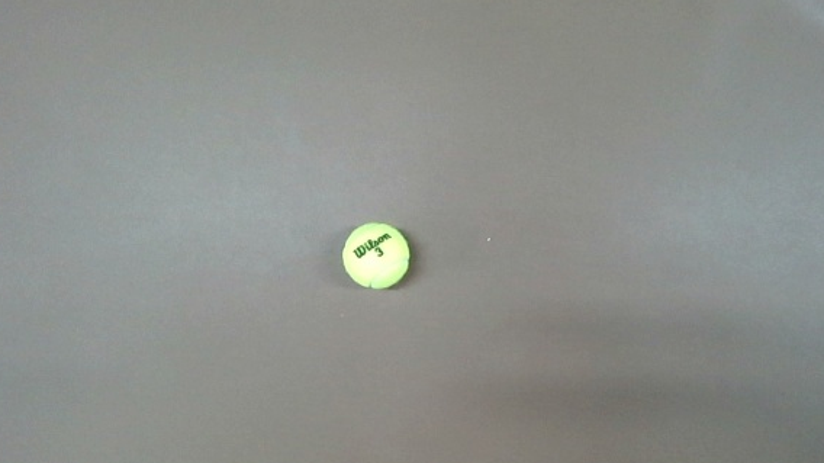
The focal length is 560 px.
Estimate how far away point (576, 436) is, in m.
0.644
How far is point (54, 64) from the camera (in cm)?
60.0
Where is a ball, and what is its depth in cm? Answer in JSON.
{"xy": [377, 256], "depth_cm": 56.1}
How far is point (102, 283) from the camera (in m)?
0.620
